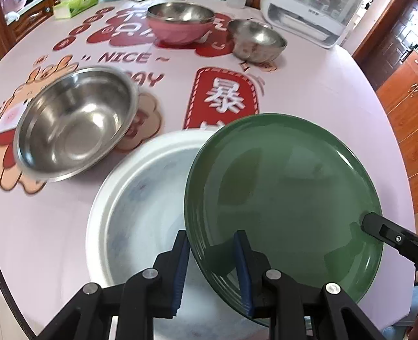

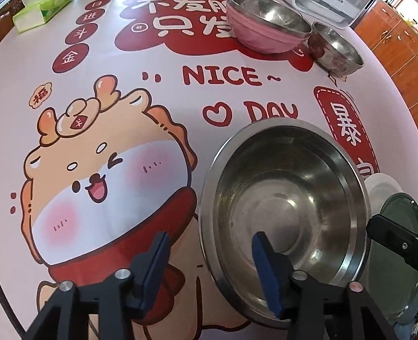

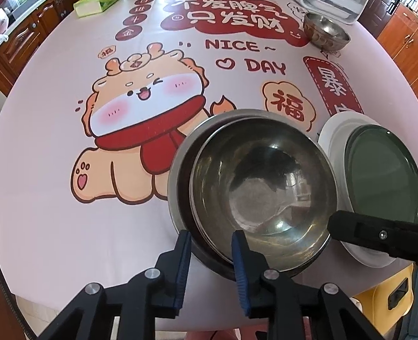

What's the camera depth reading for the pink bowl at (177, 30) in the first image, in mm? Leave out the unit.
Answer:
260
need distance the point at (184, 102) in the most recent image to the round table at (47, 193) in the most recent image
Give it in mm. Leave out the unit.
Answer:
212
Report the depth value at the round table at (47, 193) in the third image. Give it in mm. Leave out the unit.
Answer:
190
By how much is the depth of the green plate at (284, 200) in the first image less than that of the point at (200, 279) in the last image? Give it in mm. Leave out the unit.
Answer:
25
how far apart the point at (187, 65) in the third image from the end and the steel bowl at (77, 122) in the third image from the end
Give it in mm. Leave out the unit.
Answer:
186
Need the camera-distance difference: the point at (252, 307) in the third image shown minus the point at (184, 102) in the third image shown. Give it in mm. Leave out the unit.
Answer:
-180
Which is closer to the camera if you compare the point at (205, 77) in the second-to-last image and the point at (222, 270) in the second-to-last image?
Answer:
point at (222, 270) in the second-to-last image
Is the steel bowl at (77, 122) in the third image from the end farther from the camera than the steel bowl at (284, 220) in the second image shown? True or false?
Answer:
true
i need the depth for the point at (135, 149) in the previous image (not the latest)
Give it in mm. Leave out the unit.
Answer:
163
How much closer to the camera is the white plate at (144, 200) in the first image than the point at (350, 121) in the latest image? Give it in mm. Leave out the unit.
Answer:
55
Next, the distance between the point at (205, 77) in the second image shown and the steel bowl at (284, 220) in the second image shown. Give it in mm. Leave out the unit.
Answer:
168
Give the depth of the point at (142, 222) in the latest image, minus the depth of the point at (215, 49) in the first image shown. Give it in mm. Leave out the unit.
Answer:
-138
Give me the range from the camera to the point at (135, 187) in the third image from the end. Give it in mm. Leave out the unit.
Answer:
176
